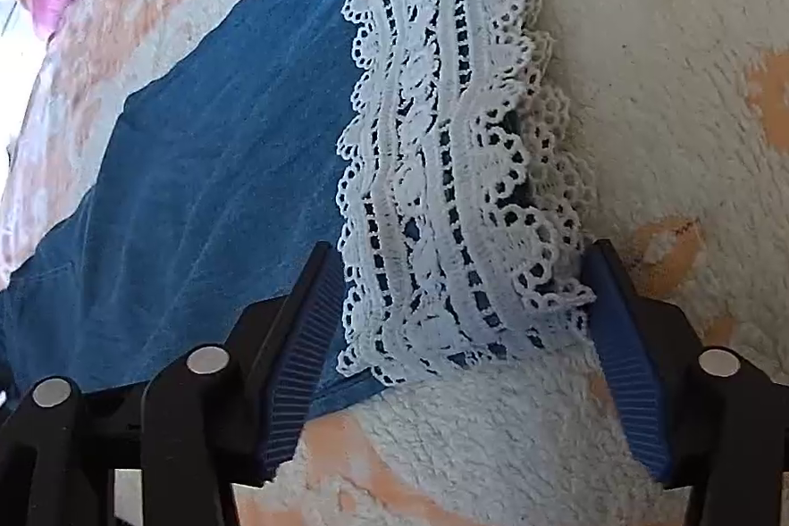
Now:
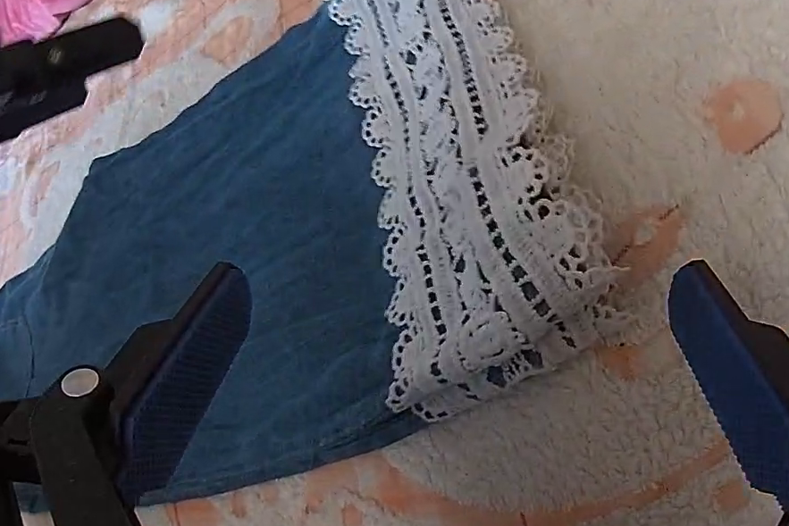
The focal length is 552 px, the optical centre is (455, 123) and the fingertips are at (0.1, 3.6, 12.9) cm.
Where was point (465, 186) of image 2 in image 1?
[434, 152]
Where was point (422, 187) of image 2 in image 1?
[388, 125]
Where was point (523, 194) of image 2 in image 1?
[492, 191]
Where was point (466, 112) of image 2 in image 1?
[451, 53]
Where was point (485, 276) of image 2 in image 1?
[441, 267]
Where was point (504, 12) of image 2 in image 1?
out of view
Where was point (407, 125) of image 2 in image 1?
[394, 49]
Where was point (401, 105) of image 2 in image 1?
[392, 25]
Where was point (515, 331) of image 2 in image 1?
[462, 335]
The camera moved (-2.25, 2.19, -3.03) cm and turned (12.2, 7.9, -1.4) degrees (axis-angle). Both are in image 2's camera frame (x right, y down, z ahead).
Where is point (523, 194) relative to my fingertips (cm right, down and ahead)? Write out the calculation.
In image 1: (492, 191)
Lens distortion: small
Without the rotation = (492, 191) rotated by (-12.2, -7.9, 1.4) degrees = (412, 316)
Shift in y = 316 - 194 = 122 px
Pixels from centre = 316 - 123 = 193 px
Depth = (focal length × move down - pixels from centre × move ahead) / shift = (552 × 2.19 - 193 × (-3.03)) / 122 = (1208.88 - (-584.79)) / 122 = 1793.67 / 122 = 14.7 cm
Right of the camera = (x - centre x) × depth / focal length = (523 - 455) × 14.7 / 552 = 1.8 cm
Down from the camera = (y - centre y) × depth / focal length = (194 - 123) × 14.7 / 552 = 1.9 cm
From the fingertips = (right, down, depth) - fingertips = (1.8, 1.9, 14.7) - (0.1, 3.6, 12.9) = (1.7, -1.7, 1.8) cm
Between the fingers? no
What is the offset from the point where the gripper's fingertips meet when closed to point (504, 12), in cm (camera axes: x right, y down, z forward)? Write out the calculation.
In image 1: out of view, so can't triangulate
Depth by eye ≈ 22.8 cm
Right of the camera = (x - centre x) × depth / focal length = (504 - 455) × 22.8 / 552 = 2.0 cm
Down from the camera = (y - centre y) × depth / focal length = (12 - 123) × 22.8 / 552 = -4.6 cm
From the fingertips = (right, down, depth) - fingertips = (2.0, -4.6, 22.8) - (0.1, 3.6, 12.9) = (1.9, -8.2, 9.9) cm
Between the fingers? no
